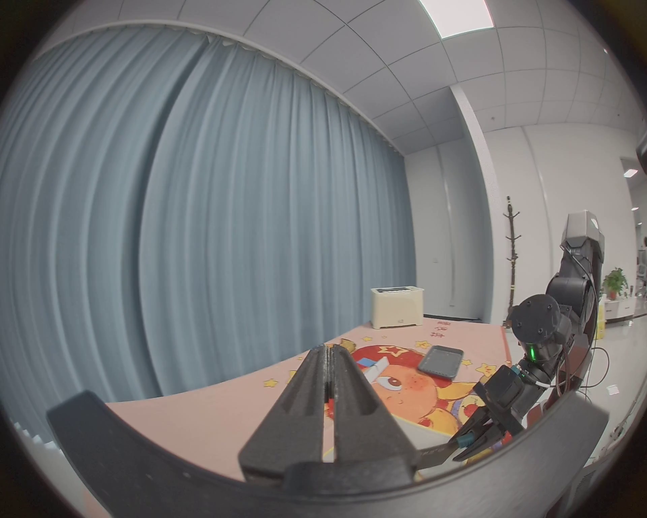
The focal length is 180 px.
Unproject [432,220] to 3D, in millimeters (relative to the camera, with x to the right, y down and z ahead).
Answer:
(1857, -645, 2690)

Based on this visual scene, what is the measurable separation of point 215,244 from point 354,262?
1124 mm

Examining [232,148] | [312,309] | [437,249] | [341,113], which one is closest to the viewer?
[232,148]

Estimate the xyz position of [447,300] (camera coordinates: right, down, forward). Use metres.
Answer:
(2.054, 0.722, 2.518)

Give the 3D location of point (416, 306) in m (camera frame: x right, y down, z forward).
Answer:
(0.397, 0.209, 0.688)

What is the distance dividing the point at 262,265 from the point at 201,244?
33.3 cm

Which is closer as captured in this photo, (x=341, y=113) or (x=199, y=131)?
(x=199, y=131)

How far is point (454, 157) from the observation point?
229.9 cm

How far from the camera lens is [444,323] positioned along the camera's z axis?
2.058ft

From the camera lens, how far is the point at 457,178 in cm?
230.9

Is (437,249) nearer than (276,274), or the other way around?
(276,274)

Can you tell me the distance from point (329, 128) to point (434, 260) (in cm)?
257.0

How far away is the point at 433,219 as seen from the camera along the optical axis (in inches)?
105.07

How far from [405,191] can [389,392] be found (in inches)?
124.25

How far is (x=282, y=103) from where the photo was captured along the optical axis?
999 mm

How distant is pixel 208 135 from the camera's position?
2.274 ft

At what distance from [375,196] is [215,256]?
5.766ft

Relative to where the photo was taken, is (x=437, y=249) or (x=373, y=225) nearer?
(x=373, y=225)

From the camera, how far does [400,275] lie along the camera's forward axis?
235.7 centimetres

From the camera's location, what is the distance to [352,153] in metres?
1.612

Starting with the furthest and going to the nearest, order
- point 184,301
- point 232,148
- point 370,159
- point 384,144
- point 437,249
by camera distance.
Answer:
1. point 437,249
2. point 384,144
3. point 370,159
4. point 232,148
5. point 184,301

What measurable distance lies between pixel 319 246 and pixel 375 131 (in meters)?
2.152

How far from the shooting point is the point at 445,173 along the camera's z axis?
244.2 cm
